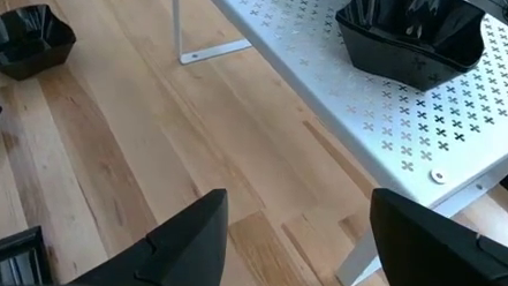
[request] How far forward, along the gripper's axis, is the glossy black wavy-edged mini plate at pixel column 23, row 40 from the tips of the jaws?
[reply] 31.8 cm
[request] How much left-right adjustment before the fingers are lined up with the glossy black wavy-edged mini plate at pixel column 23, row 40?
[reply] 27.9 cm left
